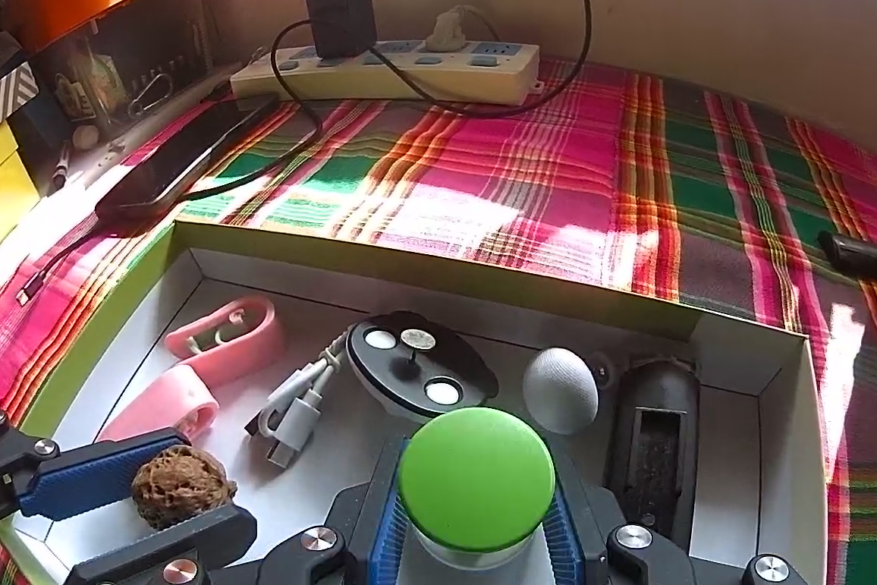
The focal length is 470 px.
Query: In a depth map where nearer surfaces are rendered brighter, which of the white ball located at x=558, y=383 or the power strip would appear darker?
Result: The power strip.
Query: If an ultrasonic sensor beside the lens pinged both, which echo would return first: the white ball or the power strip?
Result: The white ball.
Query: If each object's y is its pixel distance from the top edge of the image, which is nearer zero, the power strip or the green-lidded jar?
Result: The power strip.
